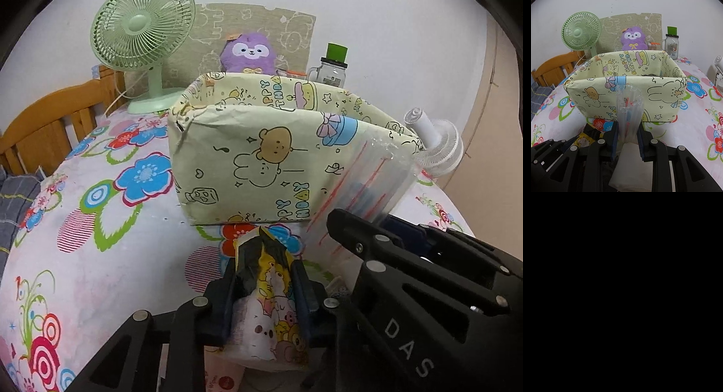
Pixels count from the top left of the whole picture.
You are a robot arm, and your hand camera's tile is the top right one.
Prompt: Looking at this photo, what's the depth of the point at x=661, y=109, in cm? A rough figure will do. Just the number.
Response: 13

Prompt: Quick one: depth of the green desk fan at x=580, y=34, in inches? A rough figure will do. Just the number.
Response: 12

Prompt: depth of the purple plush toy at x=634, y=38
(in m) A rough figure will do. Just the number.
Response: 0.41

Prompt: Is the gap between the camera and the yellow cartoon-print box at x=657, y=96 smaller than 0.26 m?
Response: yes

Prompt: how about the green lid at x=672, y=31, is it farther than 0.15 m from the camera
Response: yes

